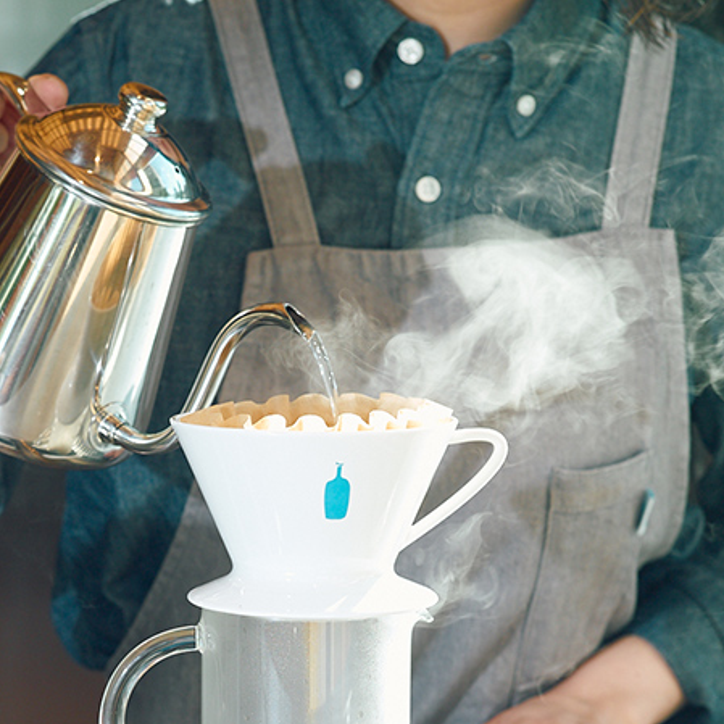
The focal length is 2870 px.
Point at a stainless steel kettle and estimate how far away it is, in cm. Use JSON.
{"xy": [66, 289], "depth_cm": 112.8}
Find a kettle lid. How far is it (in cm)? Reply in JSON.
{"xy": [116, 155], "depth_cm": 109.7}
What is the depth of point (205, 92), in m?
1.40
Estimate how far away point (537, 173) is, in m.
1.40
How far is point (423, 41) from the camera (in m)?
1.39
